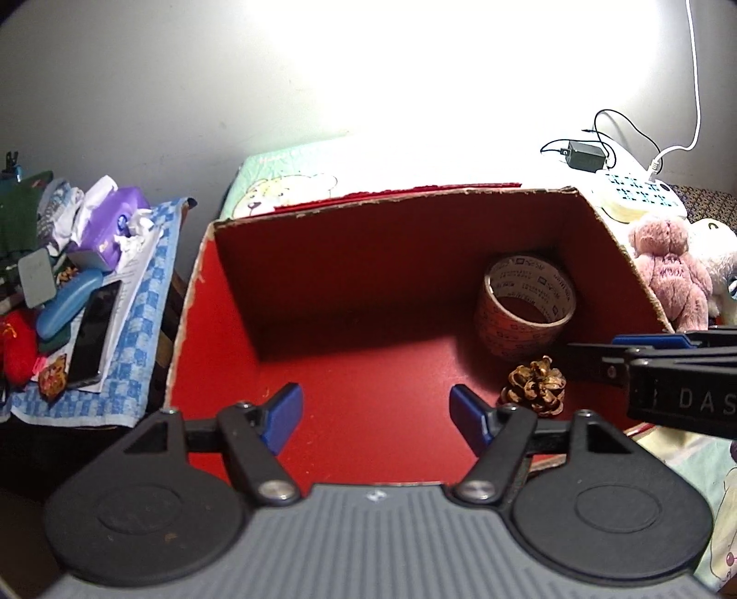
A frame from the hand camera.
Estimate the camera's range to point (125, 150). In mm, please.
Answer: approximately 484 mm
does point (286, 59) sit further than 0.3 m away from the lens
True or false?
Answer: true
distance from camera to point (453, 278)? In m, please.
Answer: approximately 0.302 m
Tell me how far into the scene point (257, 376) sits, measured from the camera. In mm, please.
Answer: approximately 288 mm
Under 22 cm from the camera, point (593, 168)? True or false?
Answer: false
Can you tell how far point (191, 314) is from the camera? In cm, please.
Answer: approximately 18.3 cm
